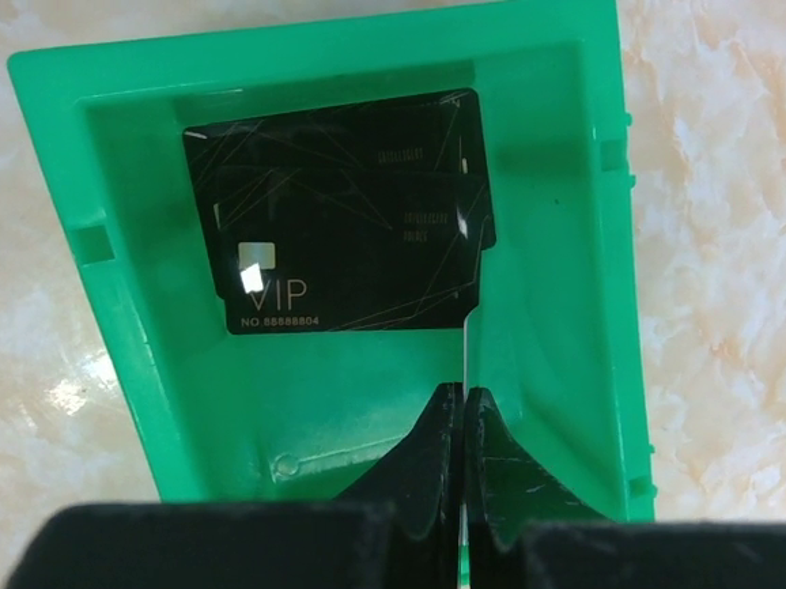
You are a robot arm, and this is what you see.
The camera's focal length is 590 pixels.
The longest visible dimension of the thin dark credit card near 346,248 is 87 millimetres.
The true width of the thin dark credit card near 346,248 is 52 millimetres.
Measured from the camera, the bright green tray is 208 millimetres away.
